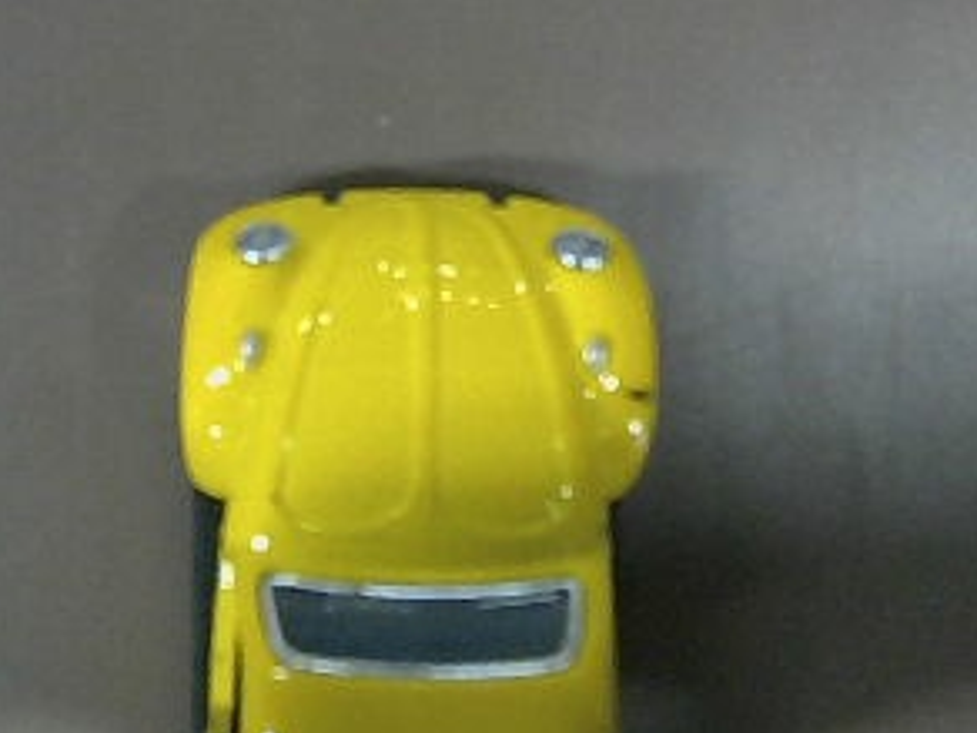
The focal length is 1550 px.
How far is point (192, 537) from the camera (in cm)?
17.8
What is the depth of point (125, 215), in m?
0.173
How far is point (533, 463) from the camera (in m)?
0.145
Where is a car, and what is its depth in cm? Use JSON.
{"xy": [419, 537], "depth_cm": 14.4}
